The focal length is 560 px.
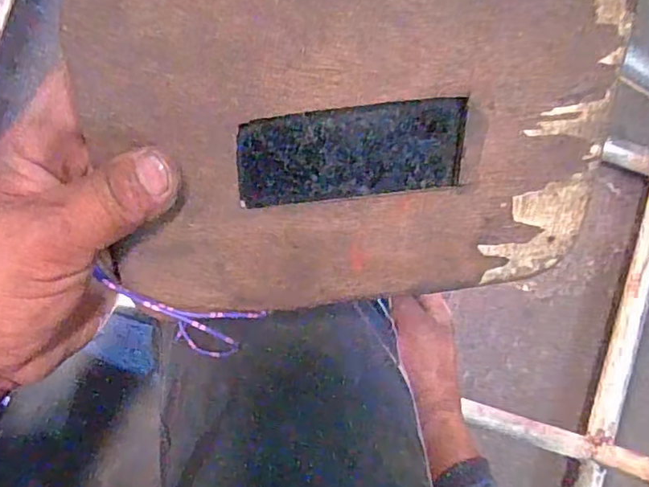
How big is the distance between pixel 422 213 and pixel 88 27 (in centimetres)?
15.6

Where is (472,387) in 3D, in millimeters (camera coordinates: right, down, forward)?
(161, 164, 658)

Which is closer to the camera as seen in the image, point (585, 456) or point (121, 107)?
point (121, 107)

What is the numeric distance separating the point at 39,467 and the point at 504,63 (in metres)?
0.545

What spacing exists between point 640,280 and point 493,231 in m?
0.494

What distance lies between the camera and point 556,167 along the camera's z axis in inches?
10.28

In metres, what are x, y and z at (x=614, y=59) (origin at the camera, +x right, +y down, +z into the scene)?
(0.109, -0.070, 0.243)

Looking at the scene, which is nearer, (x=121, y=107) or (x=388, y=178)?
(x=121, y=107)

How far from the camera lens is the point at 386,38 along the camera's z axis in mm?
220

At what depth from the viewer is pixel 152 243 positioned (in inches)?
9.34

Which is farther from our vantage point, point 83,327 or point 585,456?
point 585,456

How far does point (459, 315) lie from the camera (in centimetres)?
66.9

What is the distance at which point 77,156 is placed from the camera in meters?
0.218

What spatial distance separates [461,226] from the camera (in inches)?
10.44

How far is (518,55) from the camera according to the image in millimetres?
233

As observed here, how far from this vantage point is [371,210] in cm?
25.5

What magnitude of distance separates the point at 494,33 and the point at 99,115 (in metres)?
0.151

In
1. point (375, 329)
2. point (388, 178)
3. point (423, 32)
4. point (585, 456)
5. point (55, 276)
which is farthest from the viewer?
point (585, 456)

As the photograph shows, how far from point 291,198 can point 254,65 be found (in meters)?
0.059

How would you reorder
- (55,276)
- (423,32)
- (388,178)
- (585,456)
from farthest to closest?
(585,456) → (388,178) → (423,32) → (55,276)

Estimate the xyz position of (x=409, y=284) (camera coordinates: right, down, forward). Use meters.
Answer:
(0.038, 0.020, 0.276)

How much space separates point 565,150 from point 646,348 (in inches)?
23.83

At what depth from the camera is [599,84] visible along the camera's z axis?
246 mm
